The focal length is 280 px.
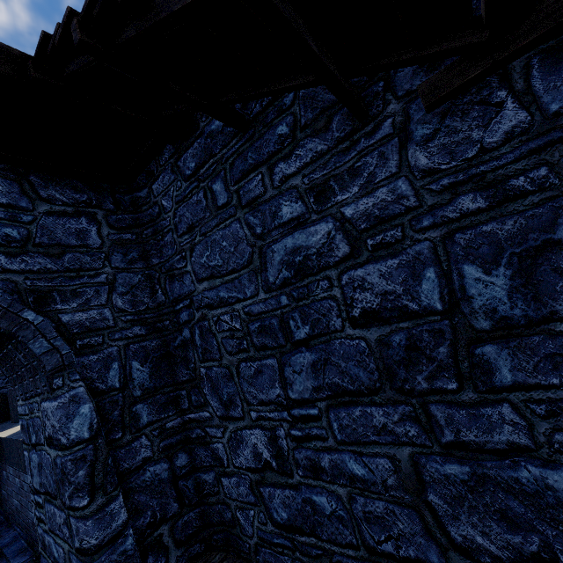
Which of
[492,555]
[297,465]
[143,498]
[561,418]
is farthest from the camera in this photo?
[143,498]

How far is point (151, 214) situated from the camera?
4762 millimetres

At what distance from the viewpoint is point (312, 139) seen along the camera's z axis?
287cm

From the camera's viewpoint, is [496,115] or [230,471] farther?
[230,471]

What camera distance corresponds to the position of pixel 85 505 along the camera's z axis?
3156 millimetres

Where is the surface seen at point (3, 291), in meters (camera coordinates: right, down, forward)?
(-3.31, 0.12, 3.36)

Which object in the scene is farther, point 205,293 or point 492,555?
point 205,293

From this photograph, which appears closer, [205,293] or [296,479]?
[296,479]

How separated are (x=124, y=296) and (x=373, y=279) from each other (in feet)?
12.4

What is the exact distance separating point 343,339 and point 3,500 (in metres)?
8.57

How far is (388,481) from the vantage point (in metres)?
2.63

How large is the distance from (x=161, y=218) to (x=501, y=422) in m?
4.86

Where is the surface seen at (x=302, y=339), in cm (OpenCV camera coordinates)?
(23, 64, 311)

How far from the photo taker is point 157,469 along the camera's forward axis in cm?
402

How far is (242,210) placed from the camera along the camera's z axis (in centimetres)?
352

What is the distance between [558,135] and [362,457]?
3.01 meters

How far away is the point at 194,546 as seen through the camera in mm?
4066

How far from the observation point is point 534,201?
6.25 feet

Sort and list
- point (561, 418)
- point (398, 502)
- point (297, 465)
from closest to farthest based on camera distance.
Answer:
1. point (561, 418)
2. point (398, 502)
3. point (297, 465)

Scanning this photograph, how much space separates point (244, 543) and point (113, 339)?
3.38 meters

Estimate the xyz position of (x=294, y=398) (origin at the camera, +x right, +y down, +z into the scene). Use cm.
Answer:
(15, 134, 322)

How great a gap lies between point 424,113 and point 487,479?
2.91m

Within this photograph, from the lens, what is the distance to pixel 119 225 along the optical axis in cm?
467
